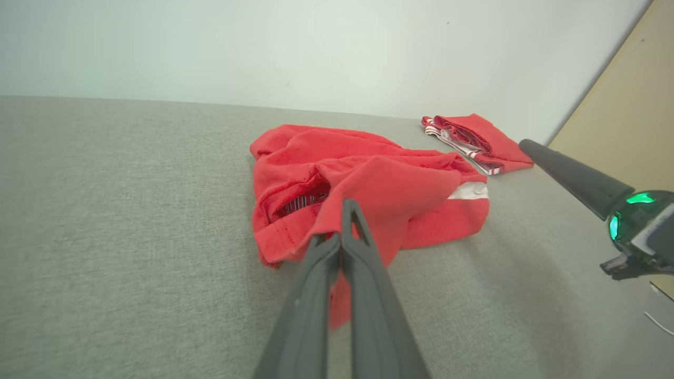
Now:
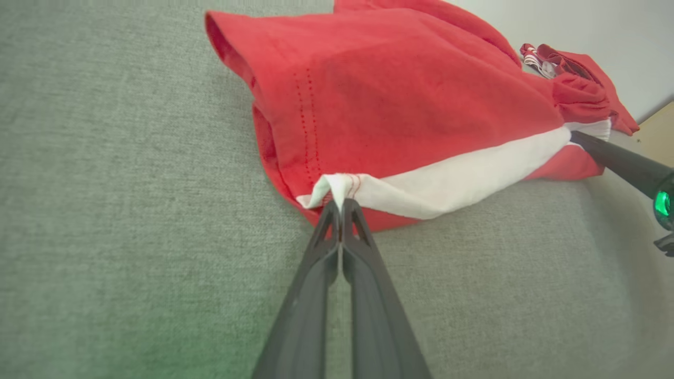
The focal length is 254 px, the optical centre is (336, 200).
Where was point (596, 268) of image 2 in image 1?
[497, 321]
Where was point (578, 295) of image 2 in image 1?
[482, 353]
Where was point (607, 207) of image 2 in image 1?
[506, 254]
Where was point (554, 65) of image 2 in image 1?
[448, 132]
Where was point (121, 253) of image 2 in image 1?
out of view
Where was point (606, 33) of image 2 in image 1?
[495, 80]
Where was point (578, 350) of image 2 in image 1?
out of view
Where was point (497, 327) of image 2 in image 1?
out of view
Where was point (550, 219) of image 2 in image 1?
[449, 289]
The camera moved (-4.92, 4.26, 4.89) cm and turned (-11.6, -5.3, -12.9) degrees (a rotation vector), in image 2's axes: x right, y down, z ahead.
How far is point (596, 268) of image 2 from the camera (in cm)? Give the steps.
Same point in image 1: (497, 321)
Lens distortion: too large to triangulate
Depth ≈ 17.0 cm
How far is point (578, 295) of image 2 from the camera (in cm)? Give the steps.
Same point in image 1: (482, 353)
Lens distortion: too large to triangulate
Depth ≈ 15.2 cm
